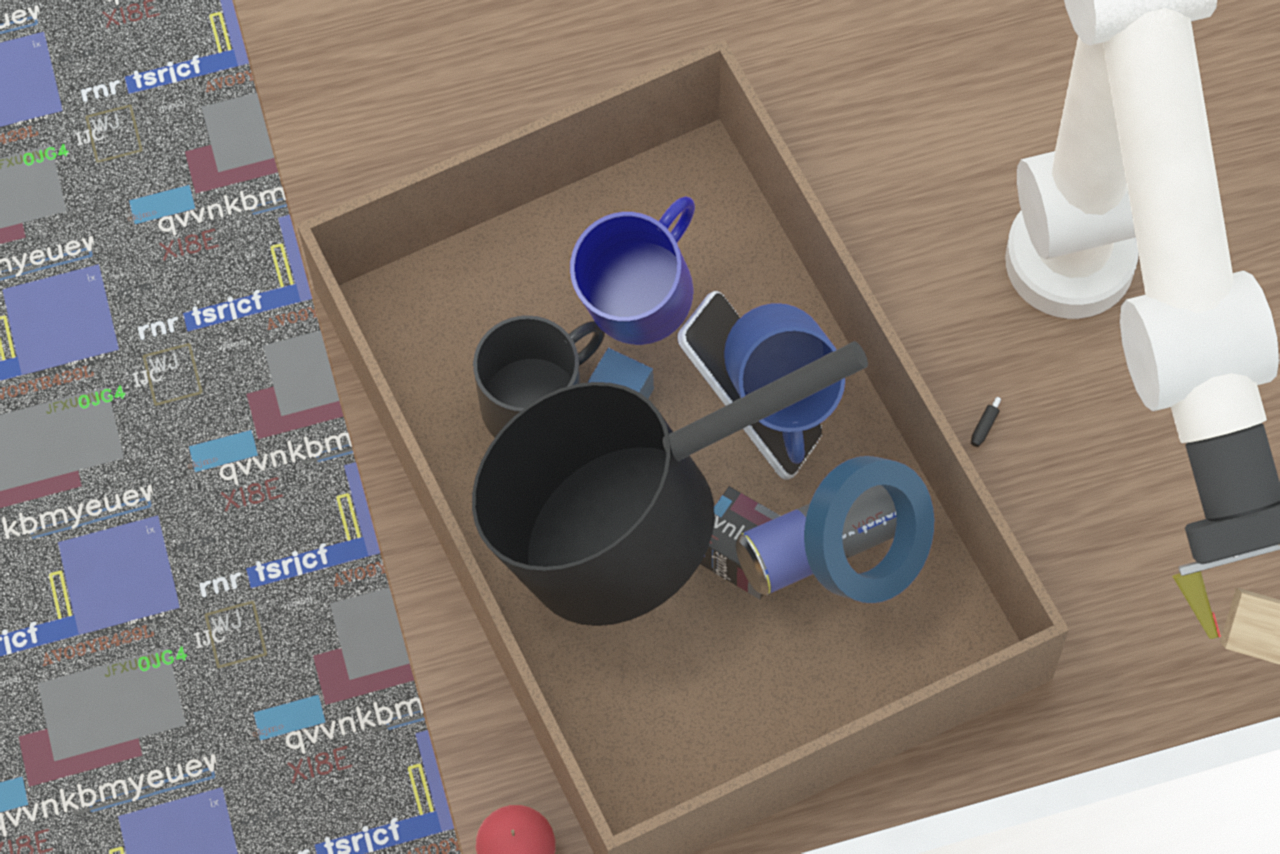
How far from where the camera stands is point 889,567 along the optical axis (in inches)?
91.89

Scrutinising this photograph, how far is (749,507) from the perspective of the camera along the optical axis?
7.876 feet

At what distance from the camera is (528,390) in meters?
2.501

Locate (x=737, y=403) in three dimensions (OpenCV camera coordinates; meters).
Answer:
(0.074, -0.018, 2.220)

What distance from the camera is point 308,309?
11.587 feet

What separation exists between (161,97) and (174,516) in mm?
568

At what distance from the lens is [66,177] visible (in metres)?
3.612

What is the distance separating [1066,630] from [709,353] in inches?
14.72

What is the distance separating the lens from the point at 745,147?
2.564 meters

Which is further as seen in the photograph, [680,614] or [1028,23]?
[1028,23]

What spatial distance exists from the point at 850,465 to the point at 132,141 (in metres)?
1.598

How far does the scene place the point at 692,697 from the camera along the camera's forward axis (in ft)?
7.842

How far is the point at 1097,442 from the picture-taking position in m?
2.478

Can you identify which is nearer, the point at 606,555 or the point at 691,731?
the point at 606,555

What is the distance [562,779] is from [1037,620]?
0.398 meters

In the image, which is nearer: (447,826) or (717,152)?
(717,152)

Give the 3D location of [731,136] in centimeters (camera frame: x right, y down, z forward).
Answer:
(8.1, -25.8, 259.5)
